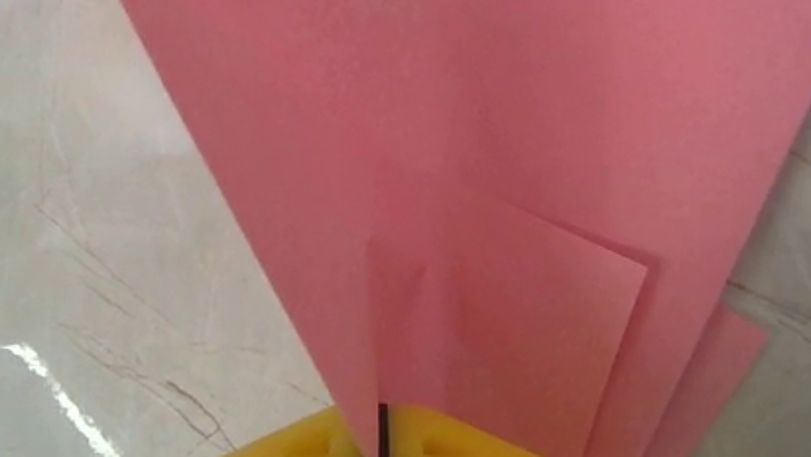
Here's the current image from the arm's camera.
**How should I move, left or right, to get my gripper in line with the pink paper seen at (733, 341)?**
right

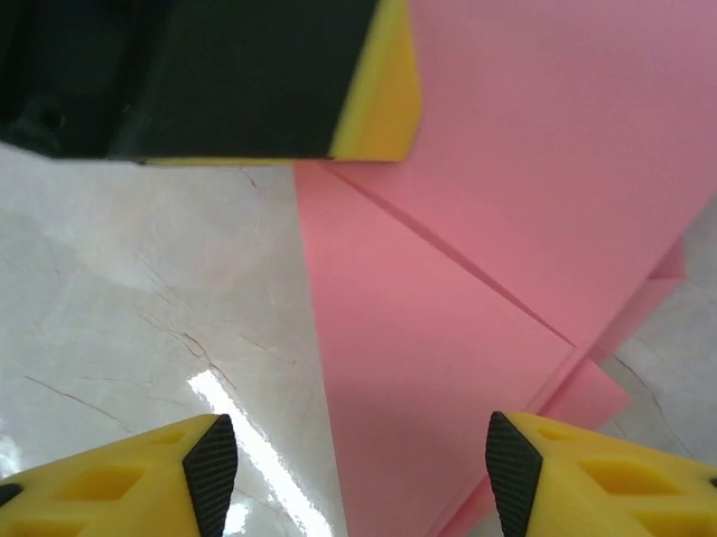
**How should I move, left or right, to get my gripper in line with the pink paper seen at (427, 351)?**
right

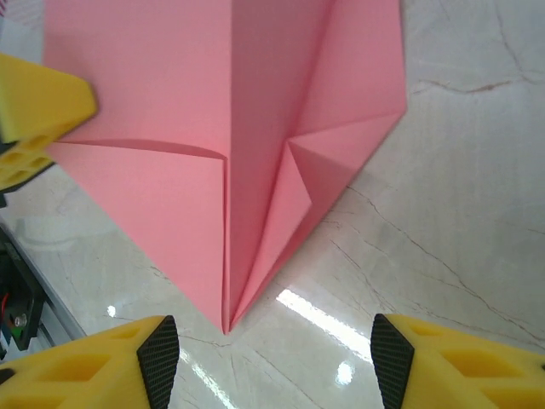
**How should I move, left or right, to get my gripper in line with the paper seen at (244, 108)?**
left

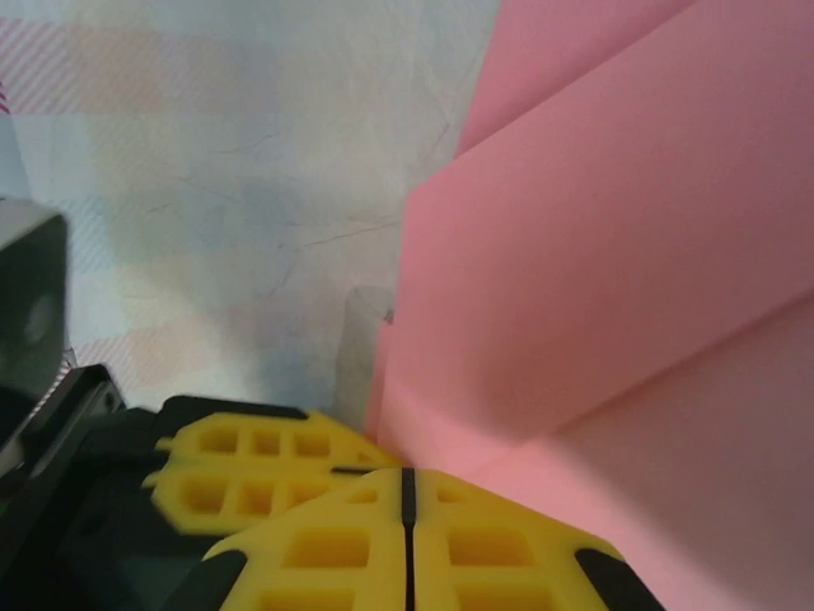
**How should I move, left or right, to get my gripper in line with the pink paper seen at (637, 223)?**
right

